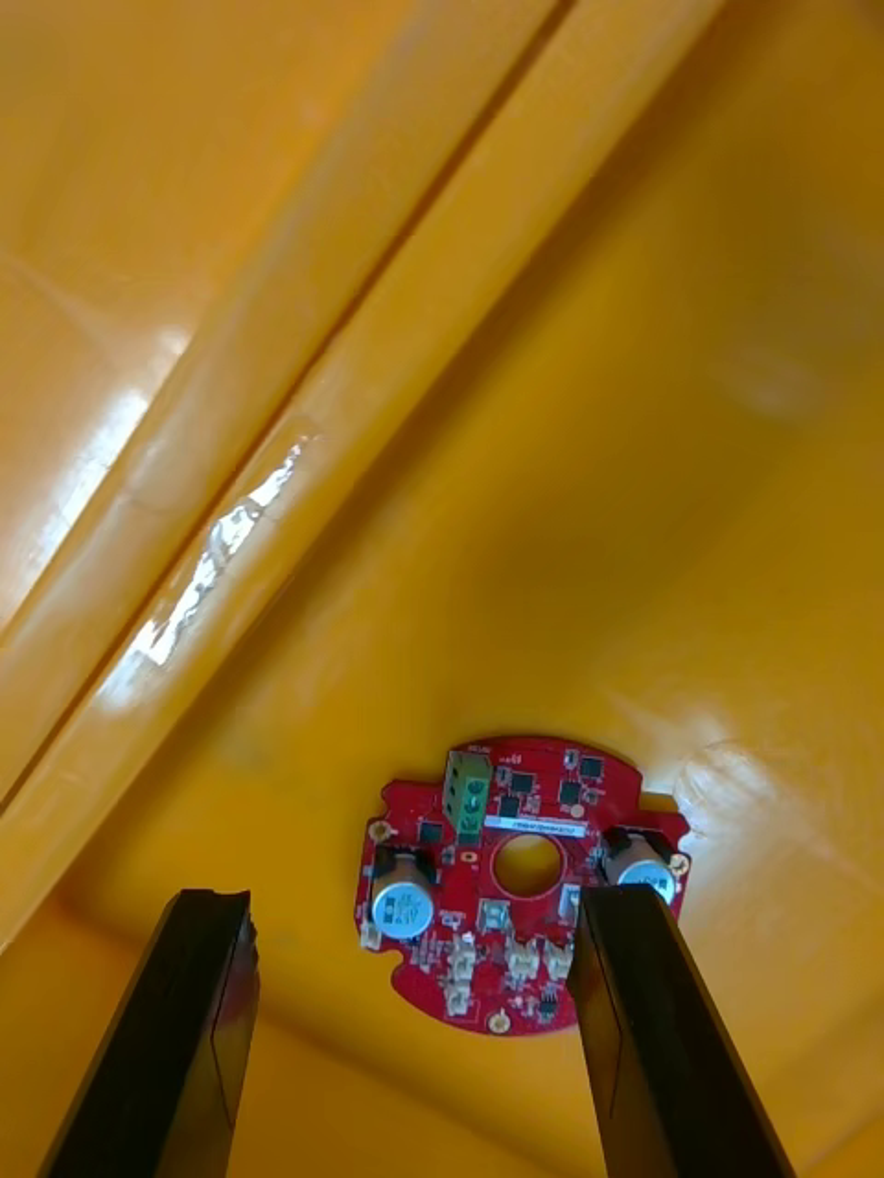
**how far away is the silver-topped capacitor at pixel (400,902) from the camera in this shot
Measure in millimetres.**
182

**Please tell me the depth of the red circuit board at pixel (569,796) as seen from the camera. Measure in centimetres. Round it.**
20

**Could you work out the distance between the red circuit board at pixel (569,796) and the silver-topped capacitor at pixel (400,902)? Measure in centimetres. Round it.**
5

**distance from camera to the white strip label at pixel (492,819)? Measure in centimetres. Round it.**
20

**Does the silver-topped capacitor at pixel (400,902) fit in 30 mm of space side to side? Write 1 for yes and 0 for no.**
1

